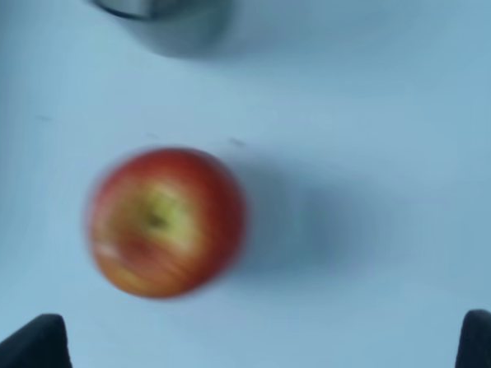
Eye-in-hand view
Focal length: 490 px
lateral correction for the red apple at (x=166, y=213) = Left.
the red apple at (x=166, y=213) approach depth from the gripper tips = 4.0 inches.
